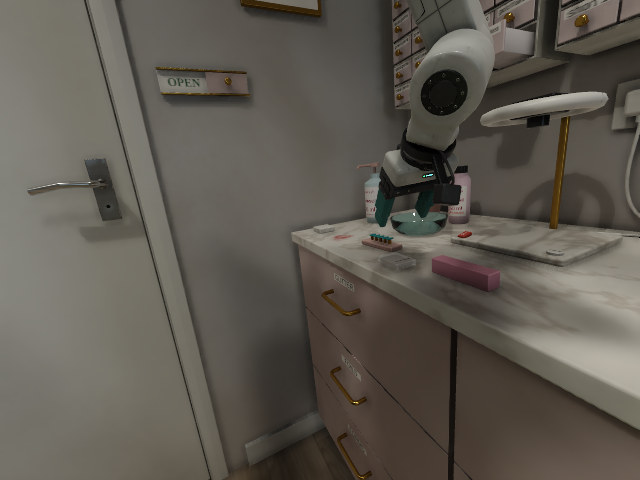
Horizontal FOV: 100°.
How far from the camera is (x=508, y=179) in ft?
2.410

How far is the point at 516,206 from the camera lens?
2.393 ft

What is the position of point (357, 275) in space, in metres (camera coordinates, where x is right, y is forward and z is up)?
(0.073, 0.527, -0.069)

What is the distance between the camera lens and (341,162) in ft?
3.041

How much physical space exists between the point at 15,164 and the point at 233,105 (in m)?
0.502

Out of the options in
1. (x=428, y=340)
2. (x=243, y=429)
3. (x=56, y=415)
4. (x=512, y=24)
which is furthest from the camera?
(x=243, y=429)

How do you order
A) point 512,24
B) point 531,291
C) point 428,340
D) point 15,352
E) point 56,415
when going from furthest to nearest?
1. point 56,415
2. point 15,352
3. point 512,24
4. point 428,340
5. point 531,291

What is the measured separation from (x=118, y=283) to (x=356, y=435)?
75.3 cm

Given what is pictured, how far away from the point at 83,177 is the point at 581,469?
970mm

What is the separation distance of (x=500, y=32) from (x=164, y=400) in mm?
1226

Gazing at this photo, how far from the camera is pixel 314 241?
71.6cm

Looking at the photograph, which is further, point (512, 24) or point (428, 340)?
point (512, 24)

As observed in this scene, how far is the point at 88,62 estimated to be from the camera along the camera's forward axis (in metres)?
0.617

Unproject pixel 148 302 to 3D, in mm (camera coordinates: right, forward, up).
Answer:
(-479, 757, -175)

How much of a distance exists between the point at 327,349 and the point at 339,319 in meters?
0.176

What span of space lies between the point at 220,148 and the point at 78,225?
39.3 cm

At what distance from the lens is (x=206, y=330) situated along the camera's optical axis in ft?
2.736

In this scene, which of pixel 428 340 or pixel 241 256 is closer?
pixel 428 340

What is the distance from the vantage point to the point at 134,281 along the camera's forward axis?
0.733 metres

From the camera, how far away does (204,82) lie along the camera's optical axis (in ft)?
2.330

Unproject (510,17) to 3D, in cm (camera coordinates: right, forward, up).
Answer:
(37.5, 53.3, 43.7)

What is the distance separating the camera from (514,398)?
0.296 metres

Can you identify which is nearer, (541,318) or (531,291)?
(541,318)
